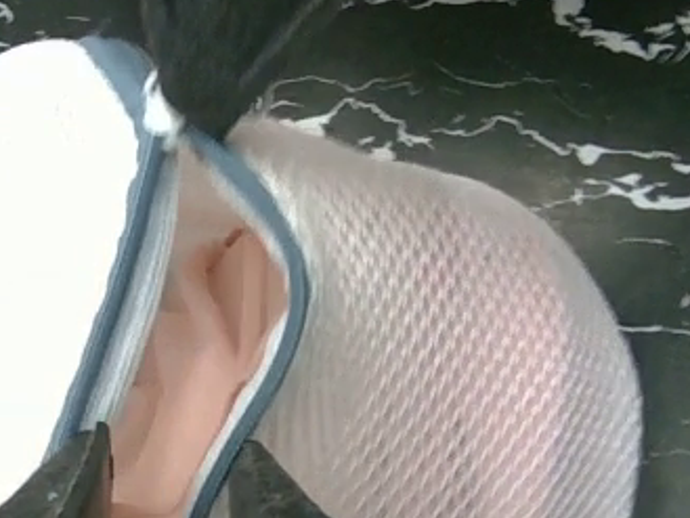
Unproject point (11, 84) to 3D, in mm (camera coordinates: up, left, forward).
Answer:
(41, 77, 204)

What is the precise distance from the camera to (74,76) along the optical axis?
184 millimetres

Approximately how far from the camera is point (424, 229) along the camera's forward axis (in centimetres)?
19.1

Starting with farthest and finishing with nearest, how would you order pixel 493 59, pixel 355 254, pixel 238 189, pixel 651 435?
pixel 493 59 > pixel 651 435 > pixel 355 254 > pixel 238 189

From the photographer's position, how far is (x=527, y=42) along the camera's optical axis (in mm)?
338

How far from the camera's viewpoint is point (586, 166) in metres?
0.320

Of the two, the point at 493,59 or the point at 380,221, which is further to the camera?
the point at 493,59

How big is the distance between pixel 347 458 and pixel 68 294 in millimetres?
62

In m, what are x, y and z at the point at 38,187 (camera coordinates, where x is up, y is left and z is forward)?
(0.015, 0.063, 0.181)

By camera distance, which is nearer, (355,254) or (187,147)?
(187,147)

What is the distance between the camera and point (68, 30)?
39.0 cm

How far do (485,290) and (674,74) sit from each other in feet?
0.530

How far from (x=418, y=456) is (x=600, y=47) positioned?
0.640 feet

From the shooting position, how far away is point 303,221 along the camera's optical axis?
0.557ft

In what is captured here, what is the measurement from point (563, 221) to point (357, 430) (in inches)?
6.34

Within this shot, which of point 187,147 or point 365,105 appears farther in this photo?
point 365,105

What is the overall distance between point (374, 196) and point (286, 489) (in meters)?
0.085

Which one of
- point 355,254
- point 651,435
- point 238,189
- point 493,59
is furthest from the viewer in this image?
point 493,59

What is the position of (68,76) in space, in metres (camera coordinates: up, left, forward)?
(0.038, 0.058, 0.186)

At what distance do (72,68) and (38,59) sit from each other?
0.017m

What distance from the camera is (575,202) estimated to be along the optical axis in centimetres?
31.8

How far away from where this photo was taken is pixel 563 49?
1.097 feet

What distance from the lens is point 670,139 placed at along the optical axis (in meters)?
0.317
